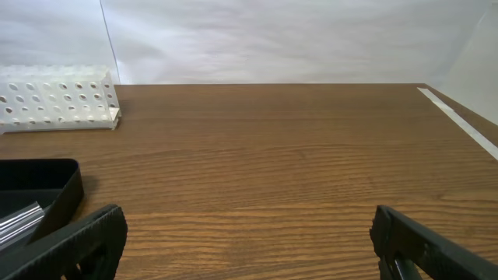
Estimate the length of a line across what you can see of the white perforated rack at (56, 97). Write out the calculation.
Real span ≈ 10.1 cm
Opposite edges: (57, 66), (60, 129)
Span in pixels = √((60 − 57)² + (129 − 66)²) = 63 px
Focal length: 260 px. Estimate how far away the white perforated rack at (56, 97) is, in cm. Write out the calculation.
Distance from the camera = focal length × real span / span in pixels = 260 × 10.1 / 63 = 41.7 cm
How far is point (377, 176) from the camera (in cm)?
36.3
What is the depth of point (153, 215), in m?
0.292
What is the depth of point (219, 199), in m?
0.316
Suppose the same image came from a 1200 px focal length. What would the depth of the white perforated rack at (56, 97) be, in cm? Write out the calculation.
Distance from the camera = focal length × real span / span in pixels = 1200 × 10.1 / 63 = 192.4 cm
